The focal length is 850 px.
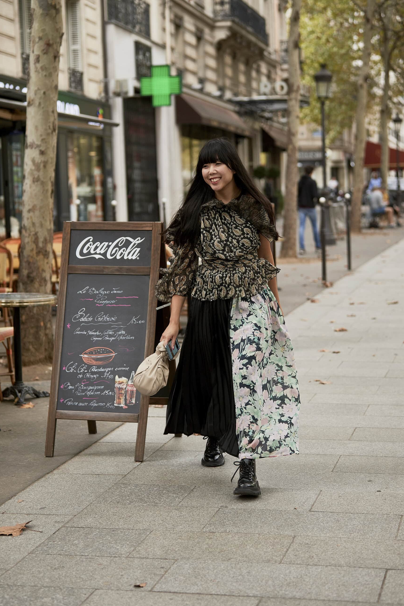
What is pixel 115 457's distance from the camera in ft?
16.8

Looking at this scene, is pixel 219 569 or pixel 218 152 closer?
pixel 219 569

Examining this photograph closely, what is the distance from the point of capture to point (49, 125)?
7.53m

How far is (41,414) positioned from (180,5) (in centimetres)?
2291

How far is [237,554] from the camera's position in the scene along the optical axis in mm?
3573

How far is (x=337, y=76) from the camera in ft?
136

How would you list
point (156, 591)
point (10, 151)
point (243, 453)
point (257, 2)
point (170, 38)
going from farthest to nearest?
1. point (257, 2)
2. point (170, 38)
3. point (10, 151)
4. point (243, 453)
5. point (156, 591)

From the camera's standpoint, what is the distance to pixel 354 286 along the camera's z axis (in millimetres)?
13593

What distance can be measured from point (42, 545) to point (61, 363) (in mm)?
1632

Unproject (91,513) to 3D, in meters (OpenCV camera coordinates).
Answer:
(-0.54, 1.02, 4.14)

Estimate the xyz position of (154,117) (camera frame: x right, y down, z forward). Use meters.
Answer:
(-1.42, -5.54, 25.33)

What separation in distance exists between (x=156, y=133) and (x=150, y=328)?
69.5ft

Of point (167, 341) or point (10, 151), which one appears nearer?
point (167, 341)

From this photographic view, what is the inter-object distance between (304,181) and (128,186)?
5.99 m

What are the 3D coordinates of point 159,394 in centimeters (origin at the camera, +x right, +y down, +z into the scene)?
(-28, 59, 549)

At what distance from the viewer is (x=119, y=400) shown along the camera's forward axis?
5.09m

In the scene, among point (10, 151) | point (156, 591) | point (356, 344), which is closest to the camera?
point (156, 591)

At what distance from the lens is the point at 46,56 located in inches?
293

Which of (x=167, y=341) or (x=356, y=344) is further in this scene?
(x=356, y=344)

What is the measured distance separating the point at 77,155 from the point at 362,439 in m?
15.3

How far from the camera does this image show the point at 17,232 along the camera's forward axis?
50.2 ft

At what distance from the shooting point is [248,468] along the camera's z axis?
4361 mm

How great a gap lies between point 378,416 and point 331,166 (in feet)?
230
